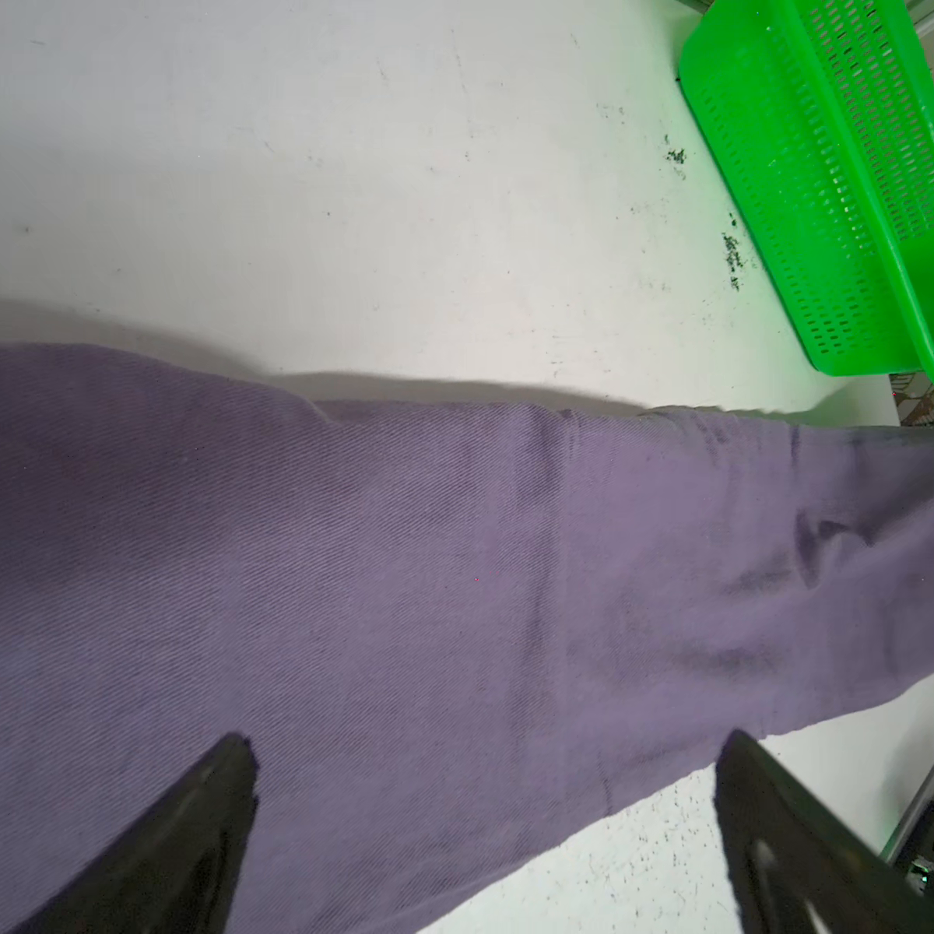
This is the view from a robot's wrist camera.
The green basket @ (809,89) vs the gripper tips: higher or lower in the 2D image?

higher

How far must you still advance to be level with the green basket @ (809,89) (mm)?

361

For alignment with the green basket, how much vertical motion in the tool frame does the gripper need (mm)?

137 up

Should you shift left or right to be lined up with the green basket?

right

